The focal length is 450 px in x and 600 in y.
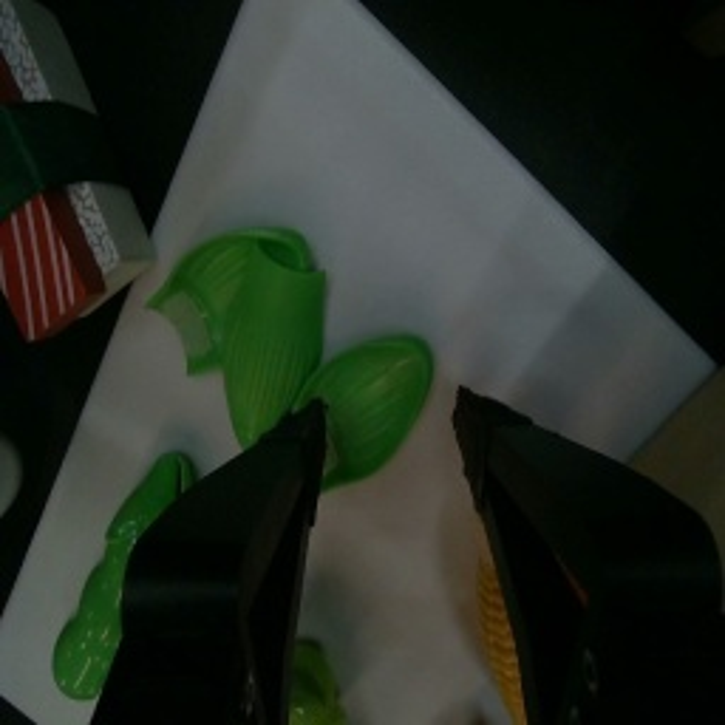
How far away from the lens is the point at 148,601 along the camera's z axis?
70 millimetres

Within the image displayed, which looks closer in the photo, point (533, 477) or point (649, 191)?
point (533, 477)

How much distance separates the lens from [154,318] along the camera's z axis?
0.544 feet

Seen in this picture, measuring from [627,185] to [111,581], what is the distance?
0.203 m

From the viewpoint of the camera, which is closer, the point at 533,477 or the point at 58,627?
the point at 533,477

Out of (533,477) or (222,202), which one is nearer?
(533,477)

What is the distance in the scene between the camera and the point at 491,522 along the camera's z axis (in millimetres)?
119

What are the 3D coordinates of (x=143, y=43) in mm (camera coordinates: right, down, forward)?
(-76, -81, 150)

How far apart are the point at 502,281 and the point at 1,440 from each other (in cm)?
20.1

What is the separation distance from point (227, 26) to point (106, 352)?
0.330ft

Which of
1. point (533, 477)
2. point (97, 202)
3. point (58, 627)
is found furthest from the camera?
point (58, 627)

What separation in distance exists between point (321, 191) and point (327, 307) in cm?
3.0

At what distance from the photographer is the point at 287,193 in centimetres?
15.2

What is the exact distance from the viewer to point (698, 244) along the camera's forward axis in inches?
5.57

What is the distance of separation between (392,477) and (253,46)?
0.122m

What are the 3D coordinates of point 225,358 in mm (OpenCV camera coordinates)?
(-49, 0, 155)

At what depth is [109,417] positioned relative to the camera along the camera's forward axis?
0.578ft

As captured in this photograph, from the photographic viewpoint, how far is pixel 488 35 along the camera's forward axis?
0.453 feet

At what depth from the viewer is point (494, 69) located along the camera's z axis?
14.0 cm

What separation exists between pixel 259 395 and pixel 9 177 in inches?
3.40

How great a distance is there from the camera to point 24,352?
6.95 inches

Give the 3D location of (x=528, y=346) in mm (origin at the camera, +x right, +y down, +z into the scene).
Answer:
(56, -3, 153)

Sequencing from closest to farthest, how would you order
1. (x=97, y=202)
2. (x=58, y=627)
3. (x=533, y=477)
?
(x=533, y=477), (x=97, y=202), (x=58, y=627)
